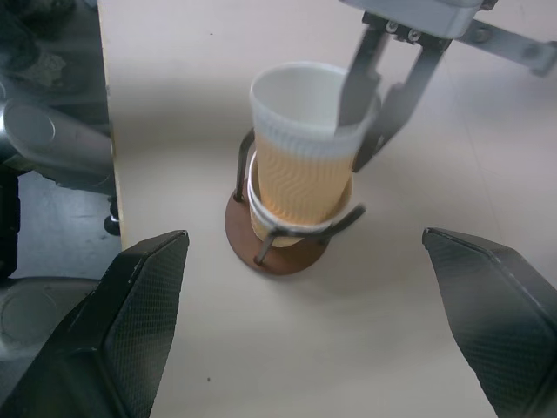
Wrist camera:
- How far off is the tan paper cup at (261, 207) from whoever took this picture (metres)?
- Approx. 0.248 metres.
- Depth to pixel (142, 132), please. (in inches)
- Approx. 13.3 inches.
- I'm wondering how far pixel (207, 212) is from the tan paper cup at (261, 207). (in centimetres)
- Approx. 10.2 centimetres.
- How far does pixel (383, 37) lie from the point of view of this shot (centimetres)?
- Approx. 16.8 centimetres.
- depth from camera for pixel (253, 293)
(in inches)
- Approx. 12.7 inches.
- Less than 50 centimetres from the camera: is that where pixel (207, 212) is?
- Yes.
